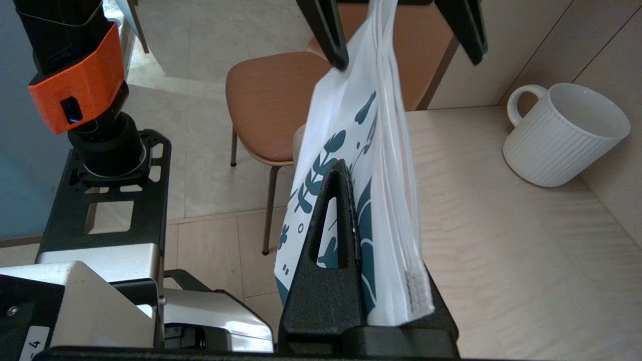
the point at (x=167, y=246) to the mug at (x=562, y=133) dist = 110.6 cm.
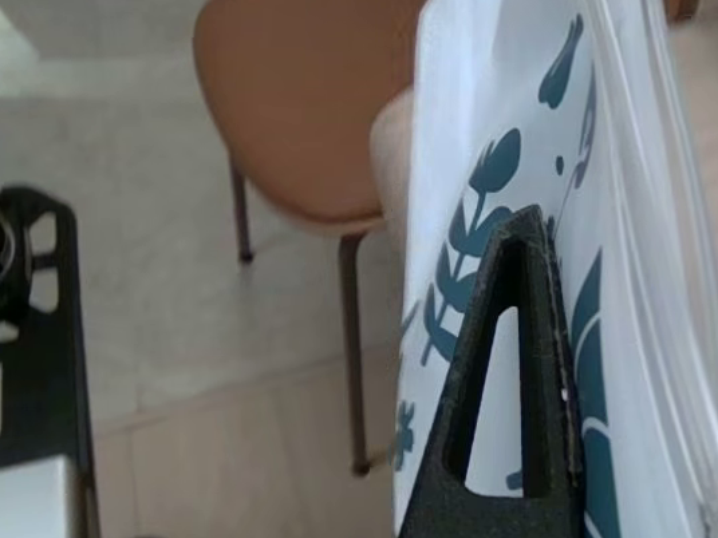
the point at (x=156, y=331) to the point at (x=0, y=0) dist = 97.4 cm.
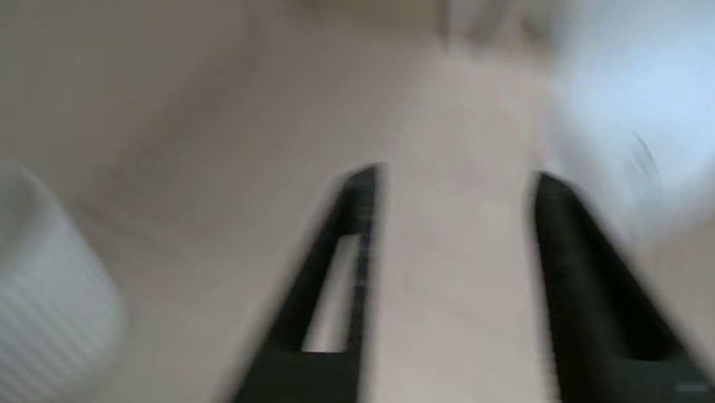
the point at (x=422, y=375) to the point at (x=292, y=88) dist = 26.7 cm.
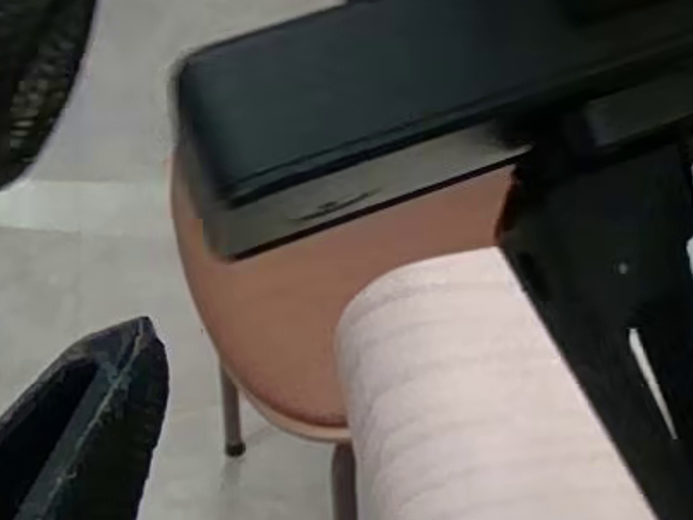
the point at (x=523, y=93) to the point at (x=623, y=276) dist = 2.8 cm.
